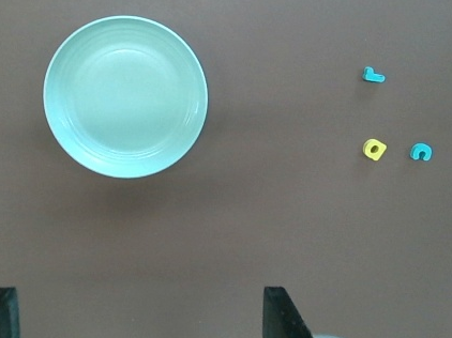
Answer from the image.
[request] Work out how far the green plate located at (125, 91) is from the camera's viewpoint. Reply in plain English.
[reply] Roughly 20.5 inches from the viewpoint.
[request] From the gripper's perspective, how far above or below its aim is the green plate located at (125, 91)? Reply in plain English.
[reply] Go 3.6 inches up.
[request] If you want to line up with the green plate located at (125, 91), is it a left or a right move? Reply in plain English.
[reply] Left, no doubt.
